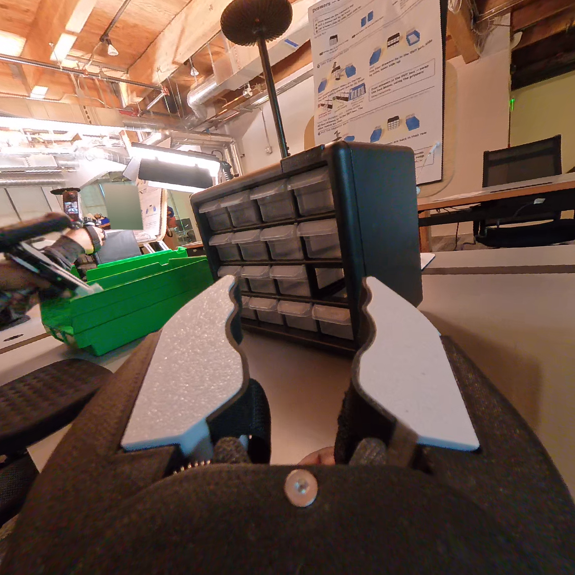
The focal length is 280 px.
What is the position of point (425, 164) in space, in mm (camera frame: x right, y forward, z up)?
(267, 526, 232)

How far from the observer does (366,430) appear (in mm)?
71

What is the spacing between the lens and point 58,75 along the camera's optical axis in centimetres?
412.5

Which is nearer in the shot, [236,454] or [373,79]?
[236,454]

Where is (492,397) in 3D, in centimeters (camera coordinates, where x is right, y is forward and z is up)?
(5.3, 6.7, -2.9)

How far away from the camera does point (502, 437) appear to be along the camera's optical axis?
5.9cm

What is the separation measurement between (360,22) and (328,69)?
3.83 inches

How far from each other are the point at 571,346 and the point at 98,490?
35.9cm

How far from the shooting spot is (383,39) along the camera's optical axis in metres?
0.561

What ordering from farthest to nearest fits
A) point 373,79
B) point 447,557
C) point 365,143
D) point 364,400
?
point 373,79
point 365,143
point 364,400
point 447,557

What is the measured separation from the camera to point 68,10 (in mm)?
2939

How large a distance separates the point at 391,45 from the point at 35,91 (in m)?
5.476

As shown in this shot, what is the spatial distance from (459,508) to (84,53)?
5805 millimetres

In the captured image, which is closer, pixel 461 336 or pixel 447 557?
pixel 447 557

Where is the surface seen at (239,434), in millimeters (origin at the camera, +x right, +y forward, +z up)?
(-13, 75, -41)

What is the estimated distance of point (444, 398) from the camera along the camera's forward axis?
6.8cm

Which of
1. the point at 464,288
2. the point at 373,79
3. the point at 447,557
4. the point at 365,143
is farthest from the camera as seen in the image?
the point at 373,79

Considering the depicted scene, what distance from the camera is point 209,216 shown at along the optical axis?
1.353 ft

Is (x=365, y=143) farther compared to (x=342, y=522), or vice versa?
(x=365, y=143)

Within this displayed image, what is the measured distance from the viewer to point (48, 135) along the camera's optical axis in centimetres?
511.1

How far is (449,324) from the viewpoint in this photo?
0.332 meters

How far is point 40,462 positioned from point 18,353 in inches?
17.28

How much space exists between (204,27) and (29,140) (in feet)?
12.230
